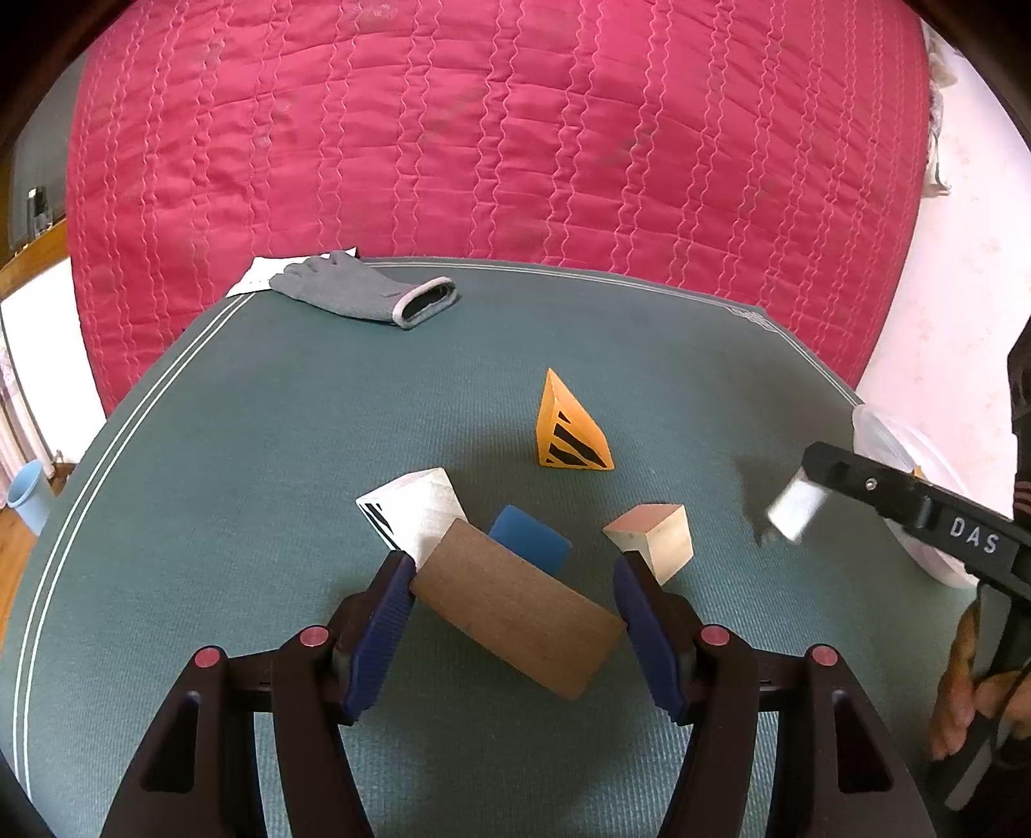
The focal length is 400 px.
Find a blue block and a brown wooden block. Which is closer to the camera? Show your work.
Blue block: at (532, 539), depth ~ 14.2 cm
Brown wooden block: at (516, 619), depth ~ 10.2 cm
Depths: 10.2 < 14.2
Answer: brown wooden block
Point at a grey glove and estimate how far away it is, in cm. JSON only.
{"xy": [368, 291], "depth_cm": 31.0}
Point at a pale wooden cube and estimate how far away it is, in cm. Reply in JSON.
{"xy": [655, 539], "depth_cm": 15.8}
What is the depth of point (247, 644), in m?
0.110
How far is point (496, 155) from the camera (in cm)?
38.9
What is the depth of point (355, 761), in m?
0.091
